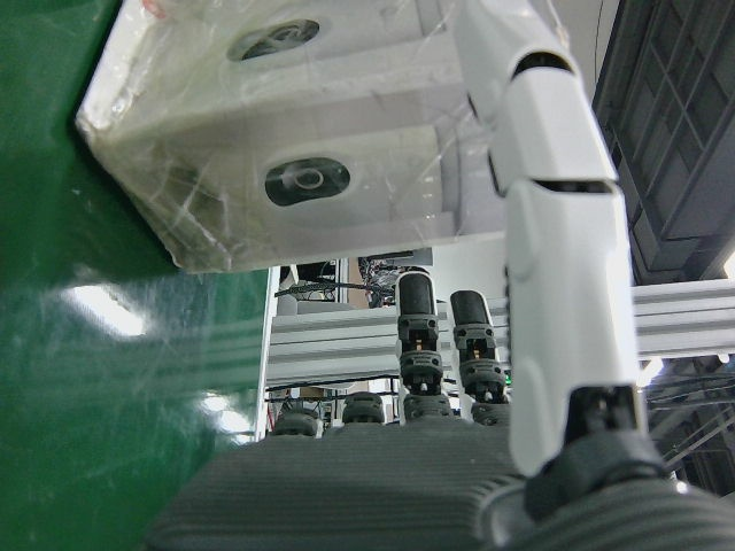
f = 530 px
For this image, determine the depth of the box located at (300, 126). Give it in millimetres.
179 millimetres.
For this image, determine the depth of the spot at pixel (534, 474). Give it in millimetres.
87 millimetres.
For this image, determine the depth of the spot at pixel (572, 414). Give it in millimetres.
84 millimetres.
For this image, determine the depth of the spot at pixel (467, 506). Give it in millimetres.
88 millimetres.
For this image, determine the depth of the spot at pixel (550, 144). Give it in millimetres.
93 millimetres.
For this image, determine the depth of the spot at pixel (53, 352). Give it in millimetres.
147 millimetres.
